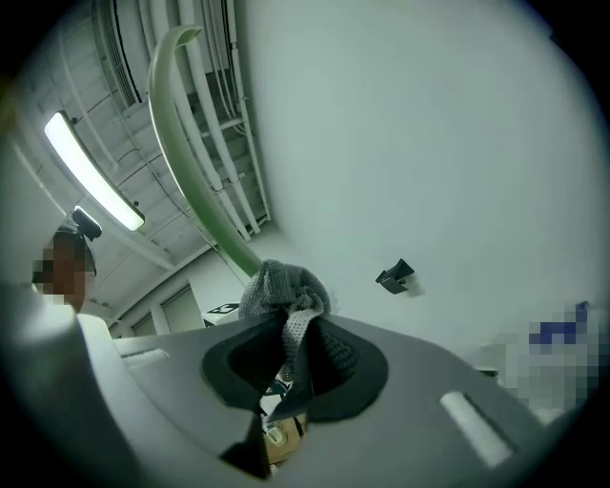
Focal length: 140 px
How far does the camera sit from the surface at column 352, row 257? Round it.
100 centimeters.
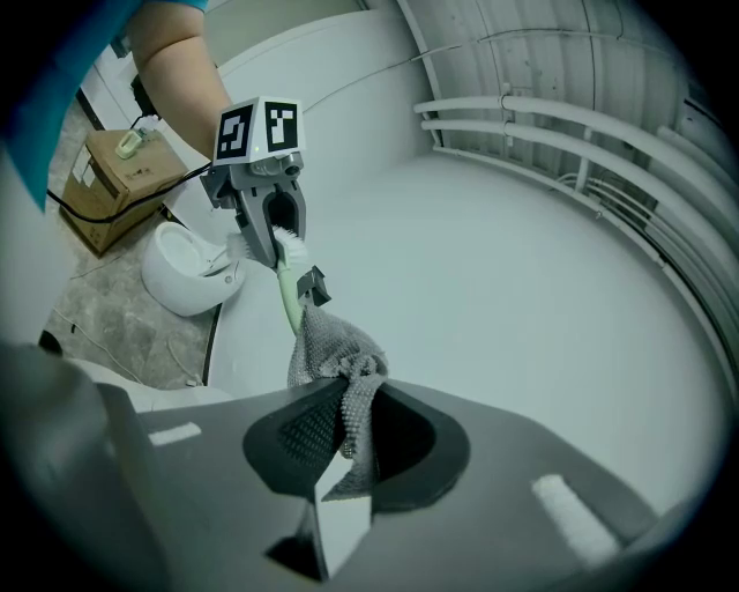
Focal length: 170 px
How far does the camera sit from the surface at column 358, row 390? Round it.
9 centimeters.
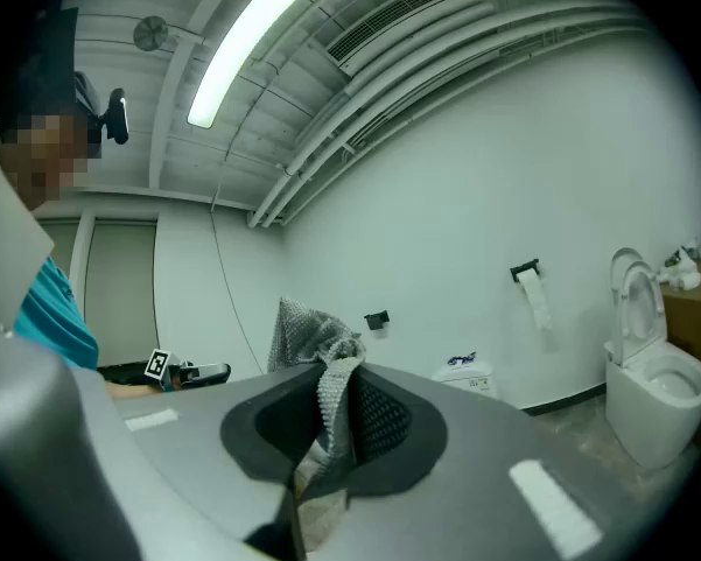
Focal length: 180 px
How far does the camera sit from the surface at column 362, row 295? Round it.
161 centimeters.
